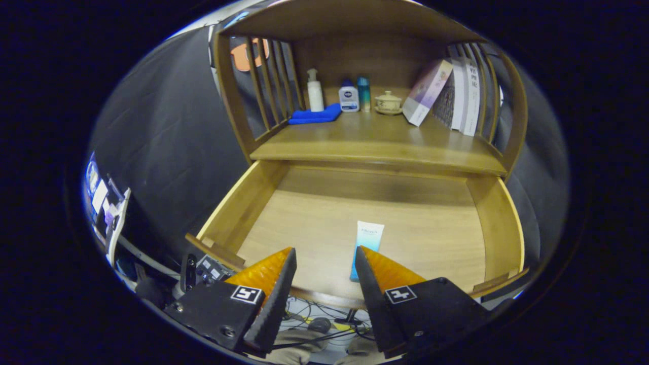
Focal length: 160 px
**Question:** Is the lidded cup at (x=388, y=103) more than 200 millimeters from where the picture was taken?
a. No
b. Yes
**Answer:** b

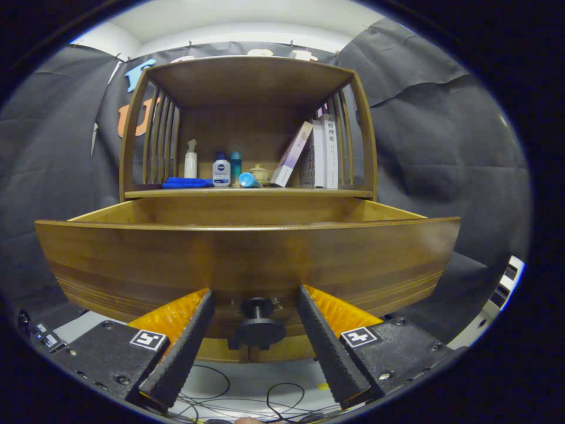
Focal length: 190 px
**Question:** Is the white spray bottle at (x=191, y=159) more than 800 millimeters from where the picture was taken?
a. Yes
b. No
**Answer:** b

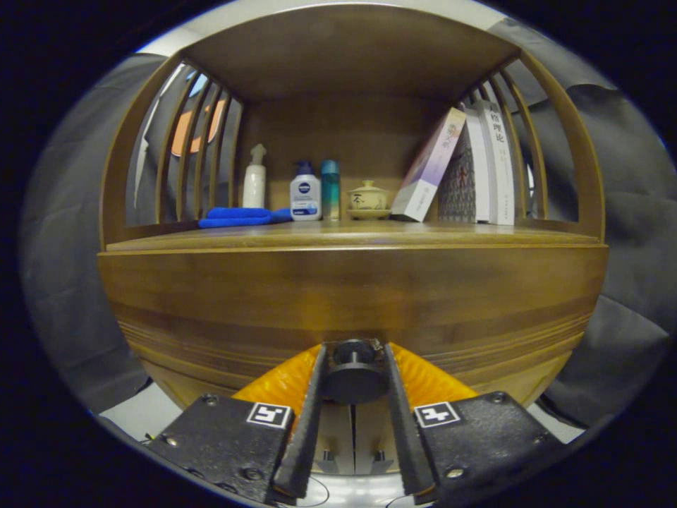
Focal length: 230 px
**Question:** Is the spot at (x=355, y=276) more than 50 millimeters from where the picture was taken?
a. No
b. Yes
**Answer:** b

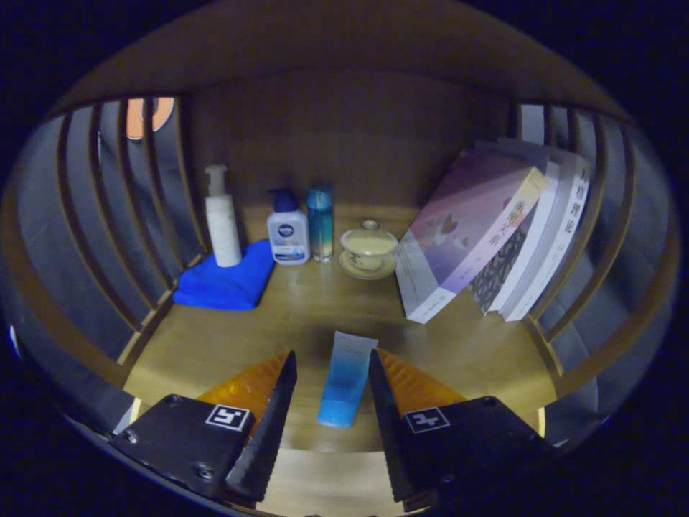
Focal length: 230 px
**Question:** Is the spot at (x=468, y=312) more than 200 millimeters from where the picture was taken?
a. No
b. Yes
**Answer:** b

